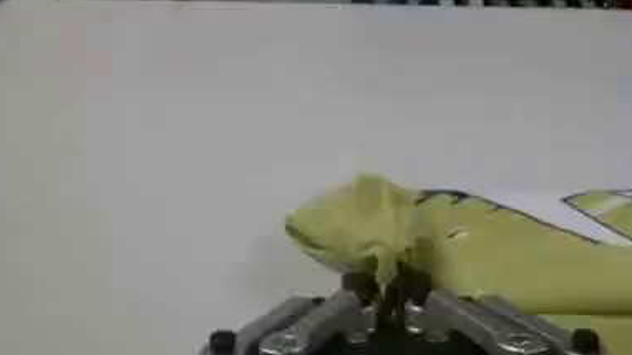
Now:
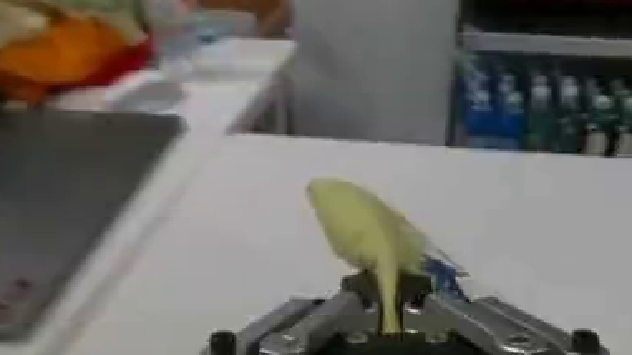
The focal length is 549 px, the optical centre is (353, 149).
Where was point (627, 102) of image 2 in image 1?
hidden
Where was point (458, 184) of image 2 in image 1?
[288, 27]
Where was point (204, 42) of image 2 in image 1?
out of view
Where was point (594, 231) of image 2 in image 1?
[416, 54]
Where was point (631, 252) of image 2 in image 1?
[448, 67]
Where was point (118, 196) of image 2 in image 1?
out of view
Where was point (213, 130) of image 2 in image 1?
out of view
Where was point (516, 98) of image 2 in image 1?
hidden
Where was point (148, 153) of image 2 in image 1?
out of view
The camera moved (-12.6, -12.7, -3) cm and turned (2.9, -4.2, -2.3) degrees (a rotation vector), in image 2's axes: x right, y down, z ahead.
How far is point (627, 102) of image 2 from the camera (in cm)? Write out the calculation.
Match in image 1: hidden, so can't triangulate
Depth ~ 132.2 cm
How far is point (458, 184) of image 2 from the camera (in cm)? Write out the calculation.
Match in image 1: (288, 27)
Lens distortion: small
With the camera's turn undone = (288, 27) rotated by (-2.9, 4.2, 2.3) degrees = (333, 55)
Disparity in y = 55 - 184 = -129 px
Pixels from centre = 55 - 149 = -94 px
Depth = (focal length * move down - pixels from centre * move ahead) / disparity = (549 * (-12.7) - (-94) * (-3)) / (-129) = (-6972.3 - 282) / (-129) = -7254.3 / (-129) = 56.2 cm
